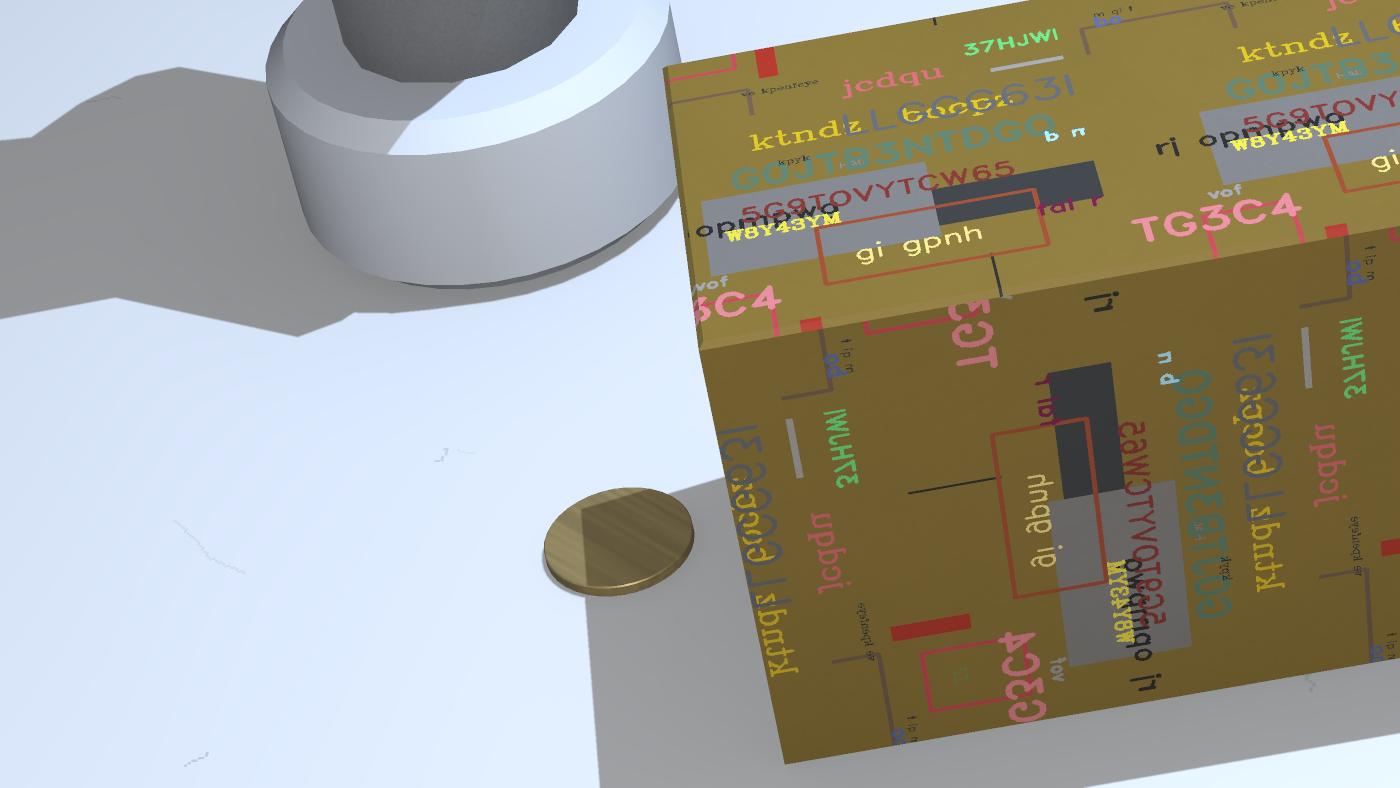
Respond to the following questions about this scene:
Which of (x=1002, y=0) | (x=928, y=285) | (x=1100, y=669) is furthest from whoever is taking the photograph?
(x=1002, y=0)

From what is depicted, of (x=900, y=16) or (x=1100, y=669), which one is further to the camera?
(x=900, y=16)

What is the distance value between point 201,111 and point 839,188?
8.52 inches

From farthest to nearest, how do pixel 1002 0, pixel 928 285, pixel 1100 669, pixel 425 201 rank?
pixel 1002 0, pixel 425 201, pixel 1100 669, pixel 928 285

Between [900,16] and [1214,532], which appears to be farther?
[900,16]

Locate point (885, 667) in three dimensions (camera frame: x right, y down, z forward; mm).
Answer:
(26, 38, 487)

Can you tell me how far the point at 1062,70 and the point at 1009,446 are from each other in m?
0.056

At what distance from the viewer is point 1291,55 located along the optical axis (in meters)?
0.479

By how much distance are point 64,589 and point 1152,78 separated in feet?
0.631

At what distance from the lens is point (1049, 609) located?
0.483m

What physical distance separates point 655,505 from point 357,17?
0.336 ft

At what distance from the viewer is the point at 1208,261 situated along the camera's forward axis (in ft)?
1.471

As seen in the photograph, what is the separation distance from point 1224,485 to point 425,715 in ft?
0.409

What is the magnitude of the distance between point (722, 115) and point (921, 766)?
0.095m

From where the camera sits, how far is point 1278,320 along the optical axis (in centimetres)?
45.5

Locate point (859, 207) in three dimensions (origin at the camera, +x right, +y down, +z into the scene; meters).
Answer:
(0.021, -0.025, 0.468)

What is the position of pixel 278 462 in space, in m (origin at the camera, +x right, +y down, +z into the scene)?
(-0.068, 0.011, 0.571)

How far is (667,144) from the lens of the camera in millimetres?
600

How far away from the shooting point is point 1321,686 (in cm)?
49.3

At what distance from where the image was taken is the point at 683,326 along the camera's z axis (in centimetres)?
58.1

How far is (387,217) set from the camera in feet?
1.930

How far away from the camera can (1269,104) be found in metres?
0.471

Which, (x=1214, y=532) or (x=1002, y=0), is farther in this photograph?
(x=1002, y=0)
